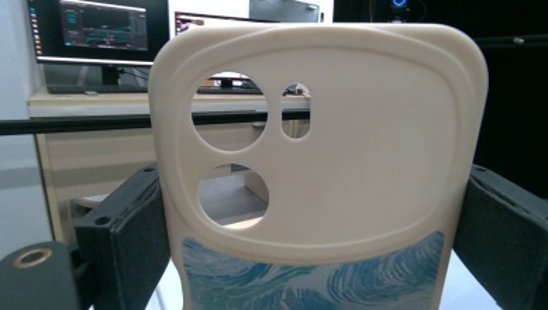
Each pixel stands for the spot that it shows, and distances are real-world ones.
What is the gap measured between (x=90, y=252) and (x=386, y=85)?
0.072m

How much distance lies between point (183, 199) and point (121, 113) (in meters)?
1.361

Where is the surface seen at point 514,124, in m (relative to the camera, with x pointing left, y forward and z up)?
(-0.886, 1.101, 0.111)

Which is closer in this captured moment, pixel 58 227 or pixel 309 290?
pixel 309 290

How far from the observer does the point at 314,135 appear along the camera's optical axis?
0.235ft

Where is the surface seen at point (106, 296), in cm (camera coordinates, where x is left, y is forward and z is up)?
(3.6, 6.5, -3.0)

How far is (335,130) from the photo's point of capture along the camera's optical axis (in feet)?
0.233

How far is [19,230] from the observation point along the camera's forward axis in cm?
119.8

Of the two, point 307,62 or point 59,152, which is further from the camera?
point 59,152

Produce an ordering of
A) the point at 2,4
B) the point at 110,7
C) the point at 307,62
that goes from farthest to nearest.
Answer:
the point at 110,7, the point at 2,4, the point at 307,62

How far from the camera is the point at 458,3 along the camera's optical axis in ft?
3.754

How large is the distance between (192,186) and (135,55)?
1.784 m

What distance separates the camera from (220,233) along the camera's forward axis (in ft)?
0.255

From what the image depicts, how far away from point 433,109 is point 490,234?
0.033 metres

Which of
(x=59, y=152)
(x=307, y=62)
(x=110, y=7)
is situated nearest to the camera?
(x=307, y=62)

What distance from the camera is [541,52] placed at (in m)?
1.001

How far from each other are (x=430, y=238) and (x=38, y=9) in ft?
6.028

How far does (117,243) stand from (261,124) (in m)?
1.608

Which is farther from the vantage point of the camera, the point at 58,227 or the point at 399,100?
the point at 58,227

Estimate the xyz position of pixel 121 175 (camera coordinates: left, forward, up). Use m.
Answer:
(0.691, 1.393, -0.093)

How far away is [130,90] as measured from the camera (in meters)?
1.562

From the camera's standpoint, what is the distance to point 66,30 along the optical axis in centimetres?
145.1

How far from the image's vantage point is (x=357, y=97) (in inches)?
2.67
